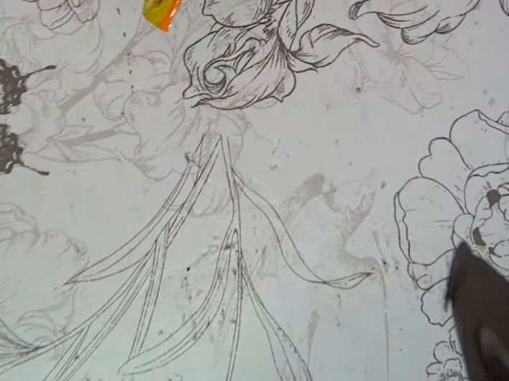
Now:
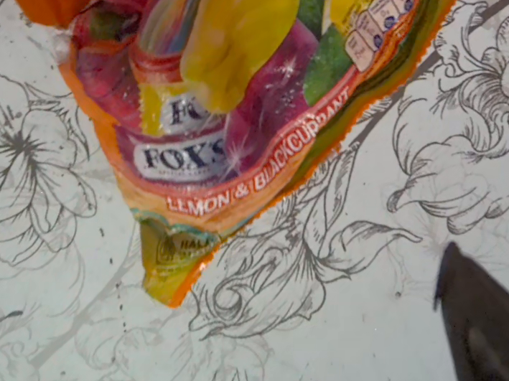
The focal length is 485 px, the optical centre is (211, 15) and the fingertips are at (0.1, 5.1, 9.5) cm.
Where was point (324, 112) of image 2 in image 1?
out of view
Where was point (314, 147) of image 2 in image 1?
out of view
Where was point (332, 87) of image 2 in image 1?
out of view
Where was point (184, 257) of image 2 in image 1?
out of view
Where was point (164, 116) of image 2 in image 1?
out of view
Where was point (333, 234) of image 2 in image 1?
[303, 32]
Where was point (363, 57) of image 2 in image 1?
out of view
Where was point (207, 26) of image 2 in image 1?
out of view
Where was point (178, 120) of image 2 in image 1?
out of view
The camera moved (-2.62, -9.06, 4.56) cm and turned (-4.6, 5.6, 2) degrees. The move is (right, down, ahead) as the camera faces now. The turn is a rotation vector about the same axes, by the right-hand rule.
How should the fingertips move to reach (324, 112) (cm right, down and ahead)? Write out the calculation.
Match in image 1: out of view, so can't triangulate
Depth ≈ 14.7 cm
Right of the camera ≈ 3.4 cm
Down from the camera ≈ 2.7 cm
From the fingertips = (right, down, depth) − fingertips = (3.4, 2.7, 14.7) − (0.1, 5.1, 9.5) = (3.3, -2.4, 5.2) cm
Would closing now pinch that exact spot? no
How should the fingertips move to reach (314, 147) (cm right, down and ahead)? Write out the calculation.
Match in image 1: out of view, so can't triangulate
Depth ≈ 14.8 cm
Right of the camera ≈ 3.1 cm
Down from the camera ≈ 3.8 cm
From the fingertips = (right, down, depth) − fingertips = (3.1, 3.8, 14.8) − (0.1, 5.1, 9.5) = (3.0, -1.3, 5.3) cm
Would closing now pinch that exact spot? no
